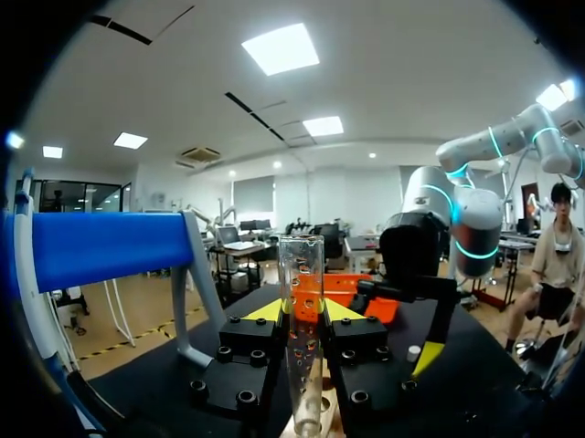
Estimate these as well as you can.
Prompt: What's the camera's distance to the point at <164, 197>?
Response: 3.75 m

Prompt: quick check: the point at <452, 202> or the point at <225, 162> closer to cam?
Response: the point at <452, 202>

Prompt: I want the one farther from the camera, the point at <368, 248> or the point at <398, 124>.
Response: the point at <398, 124>

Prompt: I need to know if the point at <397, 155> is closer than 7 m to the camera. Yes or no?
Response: yes

